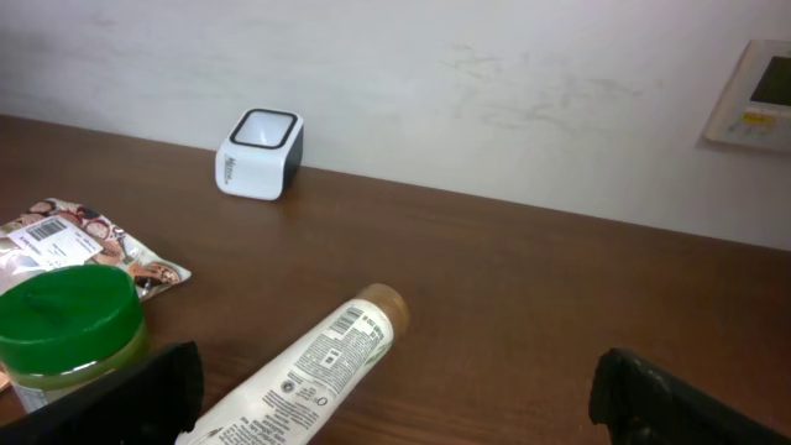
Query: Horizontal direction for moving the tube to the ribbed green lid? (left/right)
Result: left
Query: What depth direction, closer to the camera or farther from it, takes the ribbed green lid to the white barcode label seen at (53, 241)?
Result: farther
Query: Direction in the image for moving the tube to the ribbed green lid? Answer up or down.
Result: up
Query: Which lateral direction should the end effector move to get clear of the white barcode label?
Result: right
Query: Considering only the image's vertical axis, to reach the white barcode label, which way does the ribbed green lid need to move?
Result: up
